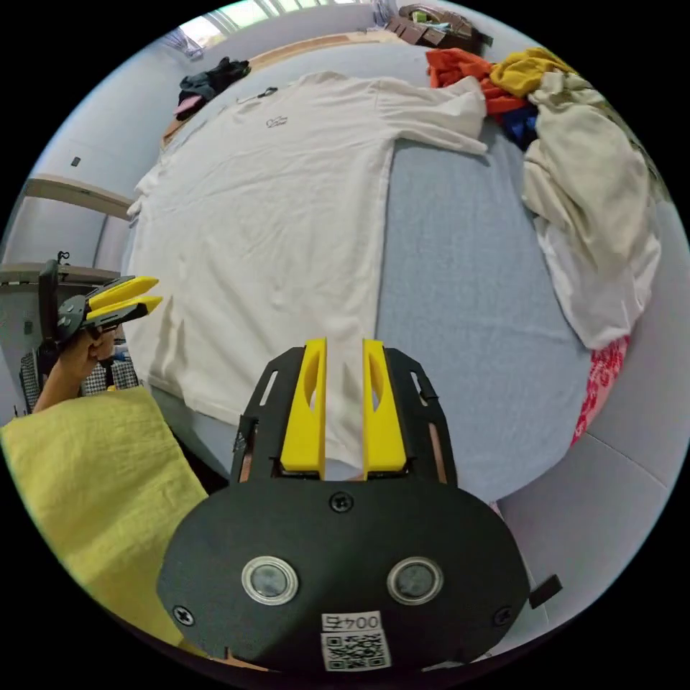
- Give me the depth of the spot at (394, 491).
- 4.7 cm
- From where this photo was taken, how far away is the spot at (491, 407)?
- 20.3 cm
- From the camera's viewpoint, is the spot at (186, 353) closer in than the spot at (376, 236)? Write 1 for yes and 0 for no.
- 0
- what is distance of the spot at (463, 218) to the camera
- 18.8 cm
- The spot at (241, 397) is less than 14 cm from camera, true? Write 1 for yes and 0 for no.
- 0
